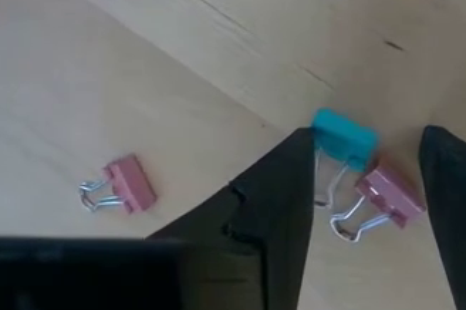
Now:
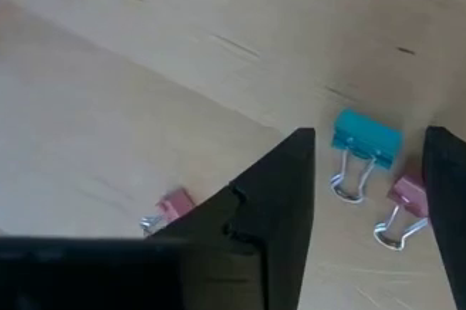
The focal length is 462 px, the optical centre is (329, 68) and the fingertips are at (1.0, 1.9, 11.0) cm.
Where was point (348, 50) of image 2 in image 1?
[339, 38]
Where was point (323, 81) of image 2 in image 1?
[307, 66]
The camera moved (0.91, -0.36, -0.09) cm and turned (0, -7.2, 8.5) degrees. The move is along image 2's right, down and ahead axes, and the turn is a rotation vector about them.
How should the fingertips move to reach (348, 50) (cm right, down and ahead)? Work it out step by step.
In image 1: (339, 38)
Lens distortion: small
Corrected for the turn = (339, 38) rotated by (0, 7.2, -8.5) degrees = (393, 32)
Shift in x = 393 - 348 = 45 px
Pixels from centre = 393 - 329 = 64 px
Depth = (focal length × move right - pixels from centre × move ahead) / shift = (462 × 0.91 - 64 × (-0.09)) / 45 = (420.42 - (-5.76)) / 45 = 426.18 / 45 = 9.5 cm
Right of the camera = (x - centre x) × depth / focal length = (348 - 329) × 9.5 / 462 = 0.4 cm
Down from the camera = (y - centre y) × depth / focal length = (50 - 68) × 9.5 / 462 = -0.4 cm
Offset = (right, down, depth) - fingertips = (0.4, -0.4, 9.5) - (1.0, 1.9, 11.0) = (-0.6, -2.3, -1.5) cm
Between the fingers? no
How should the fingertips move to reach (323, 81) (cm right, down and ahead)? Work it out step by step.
In image 1: (307, 66)
Lens distortion: small
Corrected for the turn = (307, 66) rotated by (0, 7.2, -8.5) degrees = (365, 65)
Shift in x = 365 - 323 = 42 px
Pixels from centre = 365 - 329 = 36 px
Depth = (focal length × move right - pixels from centre × move ahead) / shift = (462 × 0.91 - 36 × (-0.09)) / 42 = (420.42 - (-3.24)) / 42 = 423.66 / 42 = 10.1 cm
Right of the camera = (x - centre x) × depth / focal length = (323 - 329) × 10.1 / 462 = -0.1 cm
Down from the camera = (y - centre y) × depth / focal length = (81 - 68) × 10.1 / 462 = 0.3 cm
Offset = (right, down, depth) - fingertips = (-0.1, 0.3, 10.1) - (1.0, 1.9, 11.0) = (-1.1, -1.6, -0.9) cm
Between the fingers? no
